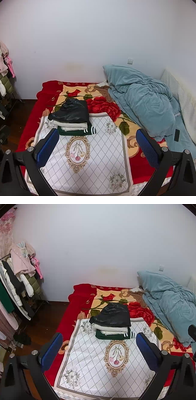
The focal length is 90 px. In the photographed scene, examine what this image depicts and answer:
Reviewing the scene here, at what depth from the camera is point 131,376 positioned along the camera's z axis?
2.015 feet

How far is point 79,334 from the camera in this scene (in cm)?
99.0

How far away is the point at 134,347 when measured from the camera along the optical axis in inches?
33.14

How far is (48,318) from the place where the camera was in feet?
6.099

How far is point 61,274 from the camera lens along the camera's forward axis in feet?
5.653

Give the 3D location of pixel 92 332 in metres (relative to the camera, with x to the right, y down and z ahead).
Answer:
(-0.061, 0.348, 1.006)

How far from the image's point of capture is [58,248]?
135.9 cm

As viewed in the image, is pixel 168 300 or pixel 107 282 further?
pixel 107 282

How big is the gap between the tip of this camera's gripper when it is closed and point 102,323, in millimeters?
751

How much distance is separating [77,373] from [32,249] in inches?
85.76

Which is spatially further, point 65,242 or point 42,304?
point 42,304

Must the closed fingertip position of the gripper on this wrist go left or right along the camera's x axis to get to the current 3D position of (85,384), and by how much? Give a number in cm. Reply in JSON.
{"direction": "left", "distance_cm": 11.1}

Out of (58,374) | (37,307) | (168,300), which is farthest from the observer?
(37,307)

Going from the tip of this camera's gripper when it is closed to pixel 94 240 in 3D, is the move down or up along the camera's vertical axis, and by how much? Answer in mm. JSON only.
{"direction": "up", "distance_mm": 1022}

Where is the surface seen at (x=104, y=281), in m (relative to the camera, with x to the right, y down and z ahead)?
(0.117, -0.389, 1.709)

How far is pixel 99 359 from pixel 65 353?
34.7cm

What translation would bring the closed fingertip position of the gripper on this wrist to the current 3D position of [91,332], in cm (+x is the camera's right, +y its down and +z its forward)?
(-6.9, 30.8, 87.7)

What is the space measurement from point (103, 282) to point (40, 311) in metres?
1.707

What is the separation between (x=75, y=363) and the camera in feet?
2.388

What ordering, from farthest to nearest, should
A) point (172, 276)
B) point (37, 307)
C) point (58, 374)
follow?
point (37, 307), point (172, 276), point (58, 374)

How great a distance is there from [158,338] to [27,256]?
2533 mm

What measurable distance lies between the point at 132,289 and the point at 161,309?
701 millimetres

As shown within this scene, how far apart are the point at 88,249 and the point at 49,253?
30.86 inches

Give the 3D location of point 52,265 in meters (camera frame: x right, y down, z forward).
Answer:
(-0.893, -0.739, 1.588)

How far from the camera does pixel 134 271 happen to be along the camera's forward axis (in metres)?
1.485

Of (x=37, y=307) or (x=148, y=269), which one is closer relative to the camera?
(x=148, y=269)

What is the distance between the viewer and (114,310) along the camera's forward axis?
92.7 centimetres
